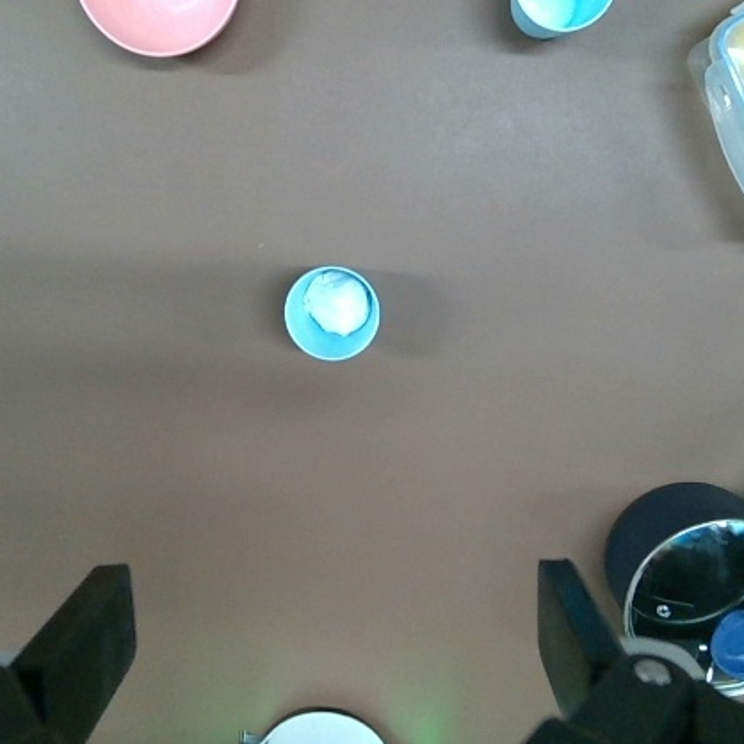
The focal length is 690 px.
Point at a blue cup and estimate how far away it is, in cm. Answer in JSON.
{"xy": [340, 342], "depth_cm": 60.0}
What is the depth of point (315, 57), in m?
0.590
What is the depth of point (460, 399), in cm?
65.0
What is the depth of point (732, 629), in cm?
56.5
